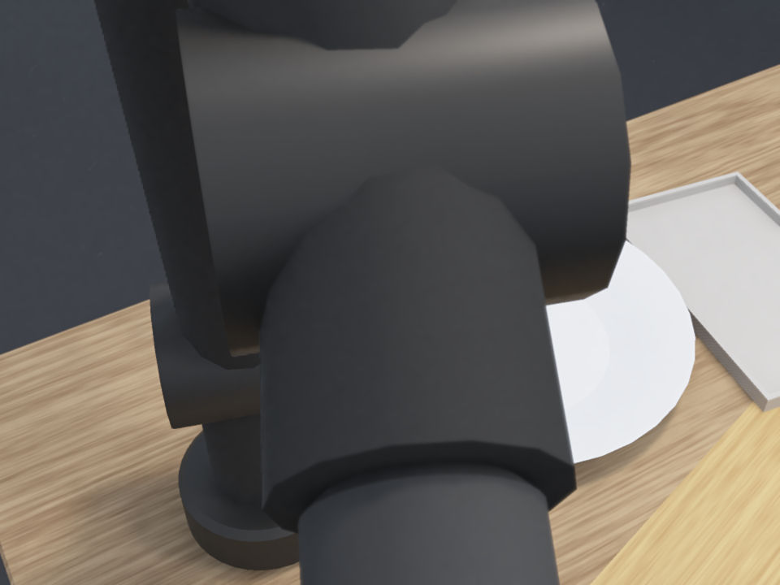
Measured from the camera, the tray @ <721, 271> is 68.1 centimeters away.
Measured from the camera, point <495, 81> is 16.9 centimeters away.
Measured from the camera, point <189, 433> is 58.8 centimeters away.
